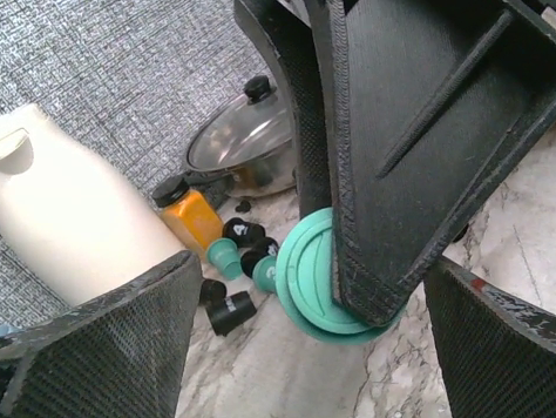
Question: Based on this photo, what's the distance between the spot at pixel (269,159) and the spot at pixel (338,110)?
A) 23.3 centimetres
B) 6.3 centimetres
C) 12.1 centimetres
D) 44.7 centimetres
Answer: D

Question: what is distance between the spot at pixel (144,339) and the spot at pixel (406,275)
A) 3.4 centimetres
B) 6.2 centimetres
C) 19.8 centimetres
D) 11.1 centimetres
Answer: B

Question: For this image, is the spot at pixel (338,110) less than 20 centimetres away from the camera?
A) No
B) Yes
Answer: B

Question: What's the range from the camera to the spot at pixel (149,1)?
A) 38.1 centimetres
B) 114.2 centimetres
C) 66.0 centimetres
Answer: C

Question: If I'm looking through this camera, how far away is the spot at pixel (338,399)?
A) 19.8 centimetres
B) 32.9 centimetres
Answer: B

Question: what depth is the spot at pixel (144,339) at
A) 5.0 centimetres
B) 10.4 centimetres
Answer: B

